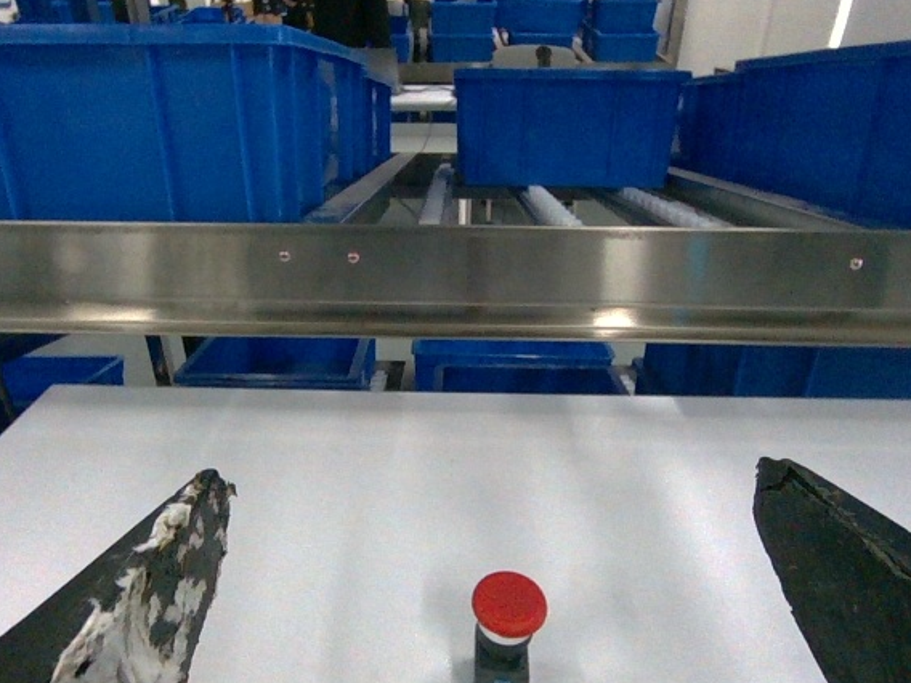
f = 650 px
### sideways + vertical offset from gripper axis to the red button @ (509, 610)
0.027 m right / 0.212 m down

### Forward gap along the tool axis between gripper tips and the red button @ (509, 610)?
0.136 m

